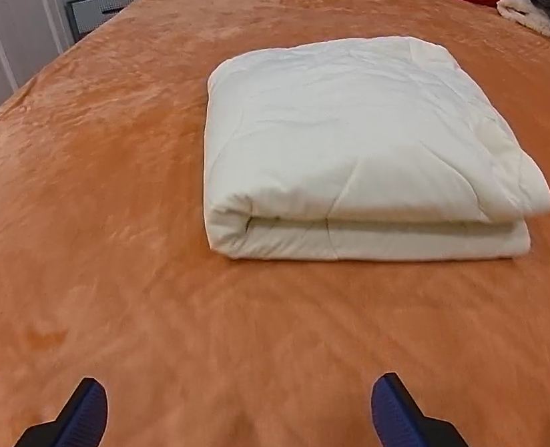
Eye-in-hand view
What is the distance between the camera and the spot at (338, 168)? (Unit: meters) approx. 0.256m
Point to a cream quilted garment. (359, 149)
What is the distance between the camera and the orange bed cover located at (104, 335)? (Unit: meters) approx. 0.258m
